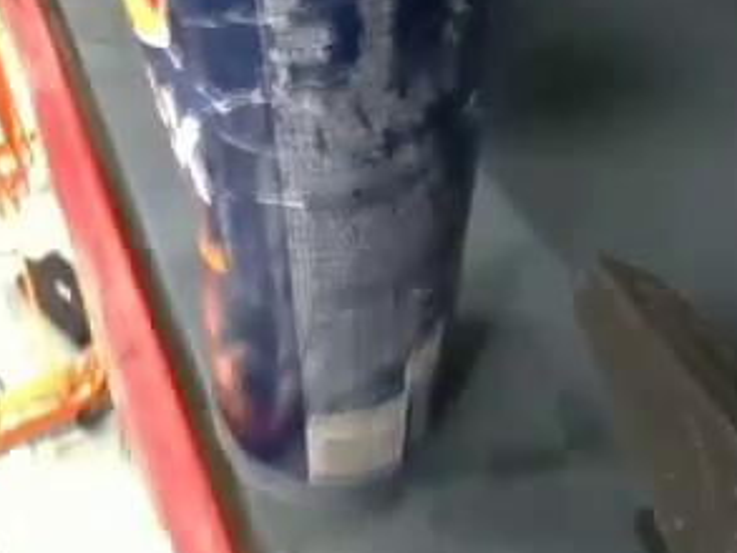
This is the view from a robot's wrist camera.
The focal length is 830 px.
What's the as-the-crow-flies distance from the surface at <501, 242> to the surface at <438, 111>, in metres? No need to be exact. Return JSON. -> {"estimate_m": 0.16}
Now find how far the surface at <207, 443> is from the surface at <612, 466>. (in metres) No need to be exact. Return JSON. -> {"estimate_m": 0.11}
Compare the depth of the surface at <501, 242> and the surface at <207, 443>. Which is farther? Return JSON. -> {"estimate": "surface at <501, 242>"}
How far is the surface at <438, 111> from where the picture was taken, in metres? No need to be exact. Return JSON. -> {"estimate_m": 0.13}
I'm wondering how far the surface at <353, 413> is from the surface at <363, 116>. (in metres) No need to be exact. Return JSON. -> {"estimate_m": 0.09}
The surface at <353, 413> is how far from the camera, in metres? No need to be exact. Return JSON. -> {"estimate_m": 0.19}
